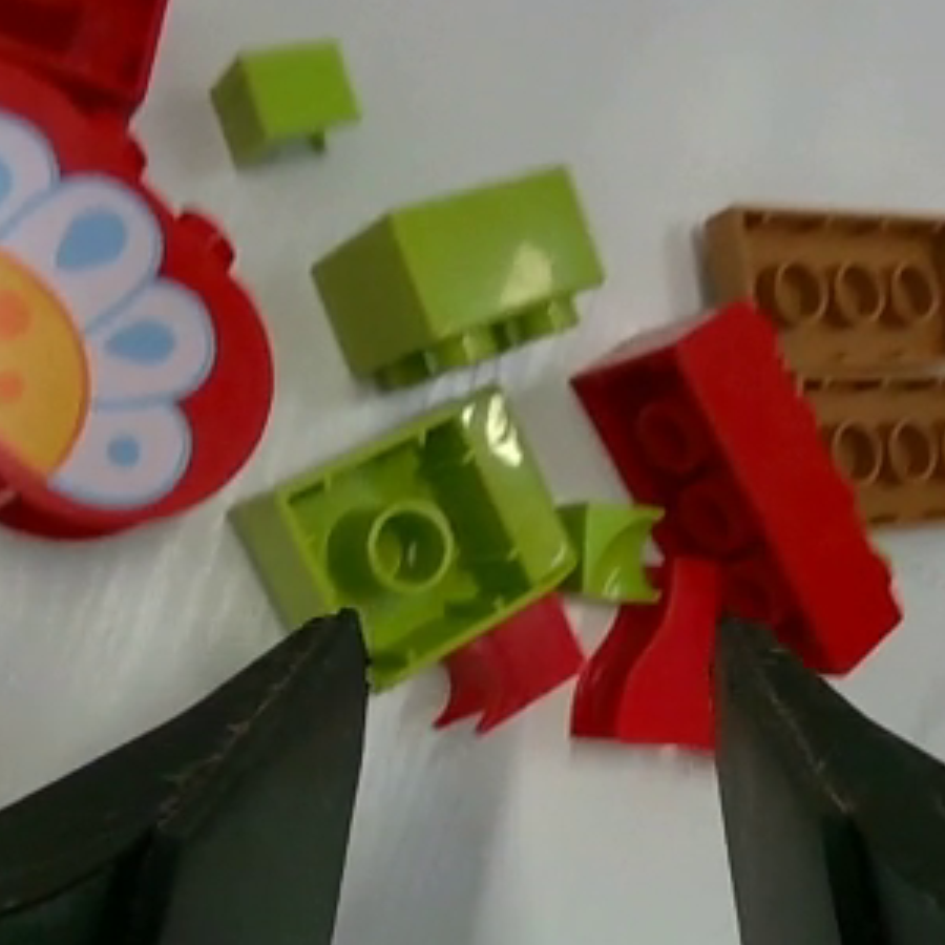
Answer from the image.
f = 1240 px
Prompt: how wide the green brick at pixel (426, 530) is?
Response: 43 millimeters

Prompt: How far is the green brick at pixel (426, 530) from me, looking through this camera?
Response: 180 millimeters

